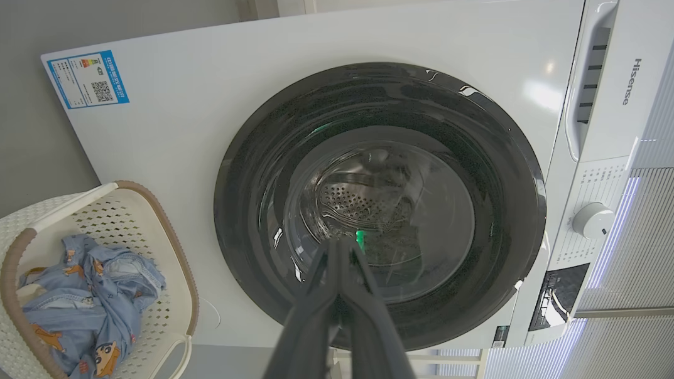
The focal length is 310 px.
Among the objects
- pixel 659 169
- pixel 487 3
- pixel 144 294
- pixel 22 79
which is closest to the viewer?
pixel 487 3

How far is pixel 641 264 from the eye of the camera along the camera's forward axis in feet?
4.550

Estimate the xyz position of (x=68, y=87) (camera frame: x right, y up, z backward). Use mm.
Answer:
(-356, 136, -408)

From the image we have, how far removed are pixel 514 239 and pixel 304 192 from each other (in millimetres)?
308

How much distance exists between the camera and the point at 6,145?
36.9 cm

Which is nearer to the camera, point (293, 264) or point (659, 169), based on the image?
point (293, 264)

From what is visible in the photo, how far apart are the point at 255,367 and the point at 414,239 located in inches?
33.93

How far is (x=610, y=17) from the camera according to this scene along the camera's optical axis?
1.032 feet

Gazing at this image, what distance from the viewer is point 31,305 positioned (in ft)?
1.169

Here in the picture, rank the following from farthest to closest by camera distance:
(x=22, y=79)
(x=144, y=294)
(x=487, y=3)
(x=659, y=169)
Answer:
1. (x=659, y=169)
2. (x=144, y=294)
3. (x=22, y=79)
4. (x=487, y=3)

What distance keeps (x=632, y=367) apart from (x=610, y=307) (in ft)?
1.861

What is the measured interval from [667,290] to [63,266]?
7.683 feet

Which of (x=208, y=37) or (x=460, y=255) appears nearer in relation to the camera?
(x=208, y=37)

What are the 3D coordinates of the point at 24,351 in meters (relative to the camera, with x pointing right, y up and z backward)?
(-0.311, -0.162, -0.297)

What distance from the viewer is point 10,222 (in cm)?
33.8

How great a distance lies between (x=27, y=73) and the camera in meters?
0.393

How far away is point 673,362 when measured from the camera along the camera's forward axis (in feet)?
5.396

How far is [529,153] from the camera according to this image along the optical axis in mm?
362

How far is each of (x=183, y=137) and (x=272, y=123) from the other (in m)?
0.141

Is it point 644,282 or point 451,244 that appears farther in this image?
point 644,282

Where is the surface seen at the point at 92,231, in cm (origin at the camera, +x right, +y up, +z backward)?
(-36.6, -6.4, -46.5)

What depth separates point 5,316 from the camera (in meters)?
0.272

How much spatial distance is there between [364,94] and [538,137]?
0.757 feet
